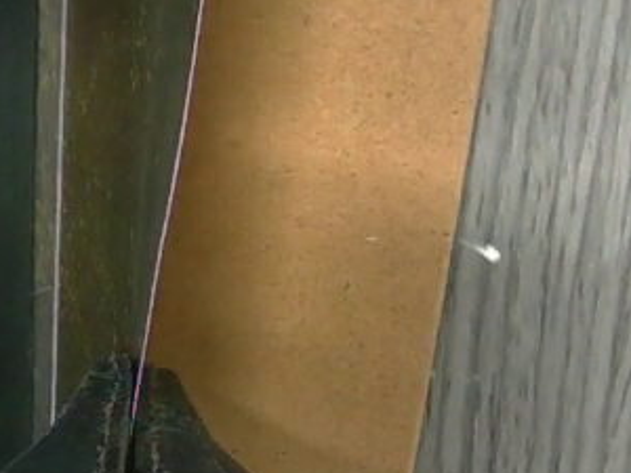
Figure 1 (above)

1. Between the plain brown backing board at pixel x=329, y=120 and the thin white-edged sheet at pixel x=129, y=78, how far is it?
3.4 cm
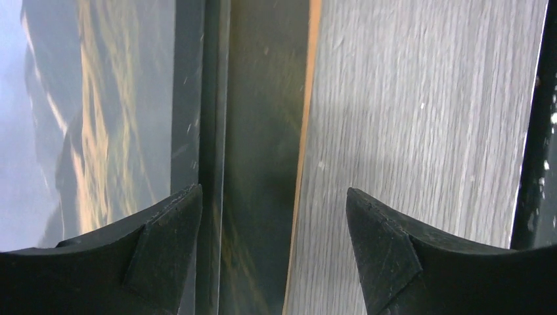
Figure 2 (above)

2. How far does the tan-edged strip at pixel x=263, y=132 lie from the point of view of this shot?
19.2 cm
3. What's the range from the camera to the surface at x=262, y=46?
18.9 cm
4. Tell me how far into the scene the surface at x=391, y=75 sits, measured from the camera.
17.7 cm
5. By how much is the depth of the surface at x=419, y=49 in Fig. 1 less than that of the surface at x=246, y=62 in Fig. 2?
5.9 cm
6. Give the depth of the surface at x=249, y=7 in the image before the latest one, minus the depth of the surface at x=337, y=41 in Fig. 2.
-4.3 cm
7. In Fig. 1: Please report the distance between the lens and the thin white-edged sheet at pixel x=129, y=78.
14.6 cm
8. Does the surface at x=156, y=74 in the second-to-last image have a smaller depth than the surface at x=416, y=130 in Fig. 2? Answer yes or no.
yes
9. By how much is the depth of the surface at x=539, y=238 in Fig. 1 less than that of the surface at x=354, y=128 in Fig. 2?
4.9 cm
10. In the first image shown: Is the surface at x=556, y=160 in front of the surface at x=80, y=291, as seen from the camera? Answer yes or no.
yes
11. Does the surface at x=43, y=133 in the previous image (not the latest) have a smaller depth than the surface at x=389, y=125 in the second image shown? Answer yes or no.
yes
